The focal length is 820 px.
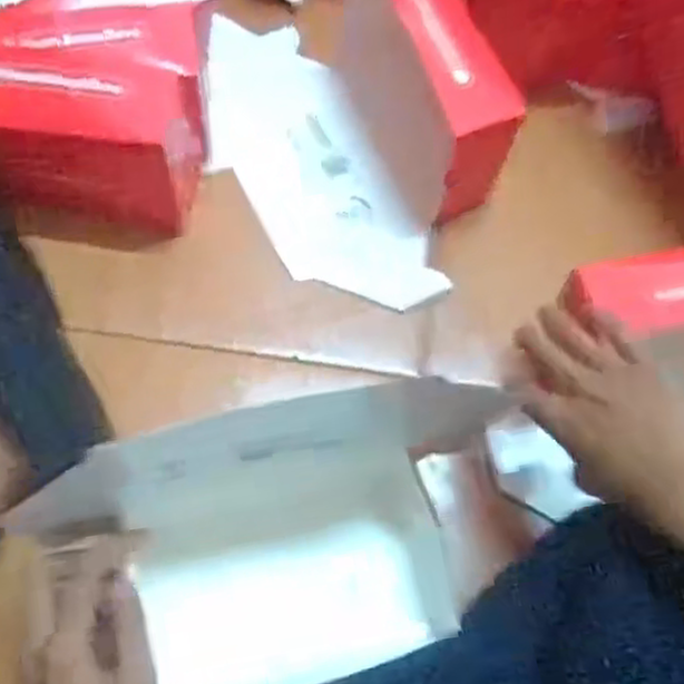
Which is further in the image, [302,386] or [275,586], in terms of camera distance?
[302,386]

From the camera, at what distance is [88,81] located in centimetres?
60.1

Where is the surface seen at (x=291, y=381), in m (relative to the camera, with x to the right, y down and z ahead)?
(-0.043, 0.033, 0.644)

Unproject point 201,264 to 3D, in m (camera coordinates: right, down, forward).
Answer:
(-0.116, -0.060, 0.659)

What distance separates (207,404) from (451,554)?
0.222 meters

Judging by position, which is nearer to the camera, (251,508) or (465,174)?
(251,508)

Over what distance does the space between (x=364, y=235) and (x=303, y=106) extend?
0.134 m

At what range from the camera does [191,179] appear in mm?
670

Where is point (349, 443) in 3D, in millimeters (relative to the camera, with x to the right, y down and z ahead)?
(3, 72, 559)

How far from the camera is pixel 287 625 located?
536 mm

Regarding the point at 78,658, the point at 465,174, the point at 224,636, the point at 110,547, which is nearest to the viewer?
the point at 78,658

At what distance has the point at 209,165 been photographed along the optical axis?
2.340 feet

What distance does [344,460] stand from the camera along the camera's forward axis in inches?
21.97

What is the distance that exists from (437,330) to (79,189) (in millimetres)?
303

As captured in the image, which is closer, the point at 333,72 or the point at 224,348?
the point at 224,348

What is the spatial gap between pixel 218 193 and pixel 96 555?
1.150 ft

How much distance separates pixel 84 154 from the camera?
606 millimetres

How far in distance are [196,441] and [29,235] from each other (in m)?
0.206

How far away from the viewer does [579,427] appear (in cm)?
51.3

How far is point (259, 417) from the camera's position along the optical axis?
1.839 ft

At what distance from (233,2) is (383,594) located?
21.29 inches

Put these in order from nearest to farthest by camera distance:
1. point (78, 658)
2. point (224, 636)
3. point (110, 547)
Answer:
point (78, 658), point (110, 547), point (224, 636)

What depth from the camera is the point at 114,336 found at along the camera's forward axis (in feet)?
2.014
